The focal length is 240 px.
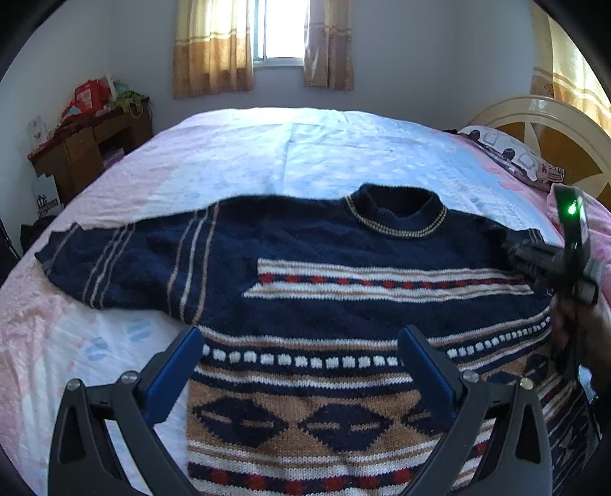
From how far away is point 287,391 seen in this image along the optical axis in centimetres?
14.4

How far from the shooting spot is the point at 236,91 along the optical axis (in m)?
1.559

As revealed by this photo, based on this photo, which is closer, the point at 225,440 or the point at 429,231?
the point at 225,440

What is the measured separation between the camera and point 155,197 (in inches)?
14.00

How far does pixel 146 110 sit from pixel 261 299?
2.366m

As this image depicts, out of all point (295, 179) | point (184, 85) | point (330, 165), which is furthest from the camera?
point (184, 85)

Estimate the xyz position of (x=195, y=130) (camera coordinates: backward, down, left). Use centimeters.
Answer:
(-69.6, -47.1, 37.3)

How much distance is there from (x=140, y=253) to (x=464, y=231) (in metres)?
0.443

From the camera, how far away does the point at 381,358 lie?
0.537 feet

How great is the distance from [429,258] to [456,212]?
0.424 ft

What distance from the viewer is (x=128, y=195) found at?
359mm

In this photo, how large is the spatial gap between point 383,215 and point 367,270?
100mm

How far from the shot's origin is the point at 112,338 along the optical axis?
0.168 metres

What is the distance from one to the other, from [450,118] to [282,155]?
6.661 feet

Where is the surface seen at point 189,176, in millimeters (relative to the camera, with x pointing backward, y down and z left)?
(-412, -168, 218)

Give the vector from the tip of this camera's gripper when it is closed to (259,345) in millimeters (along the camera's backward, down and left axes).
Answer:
(-38, 31, 30)

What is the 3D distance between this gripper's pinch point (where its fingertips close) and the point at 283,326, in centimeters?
5.7

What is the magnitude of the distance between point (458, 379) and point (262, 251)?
0.711 feet

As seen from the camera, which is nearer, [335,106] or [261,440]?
[261,440]

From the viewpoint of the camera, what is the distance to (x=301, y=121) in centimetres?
77.8

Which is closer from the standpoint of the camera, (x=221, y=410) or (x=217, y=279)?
(x=221, y=410)

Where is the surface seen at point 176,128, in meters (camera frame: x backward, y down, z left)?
(-0.785, -0.567, 0.523)

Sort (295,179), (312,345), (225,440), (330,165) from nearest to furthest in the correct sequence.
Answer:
(225,440), (312,345), (295,179), (330,165)

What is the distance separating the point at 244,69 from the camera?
1.396 metres

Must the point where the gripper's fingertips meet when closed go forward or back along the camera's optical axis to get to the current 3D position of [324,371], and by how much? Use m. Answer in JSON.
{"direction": "forward", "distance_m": 0.029}

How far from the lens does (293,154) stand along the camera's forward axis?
48.9 cm

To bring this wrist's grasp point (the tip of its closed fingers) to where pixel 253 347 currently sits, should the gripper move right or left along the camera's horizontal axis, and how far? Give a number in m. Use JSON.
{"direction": "left", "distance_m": 0.034}
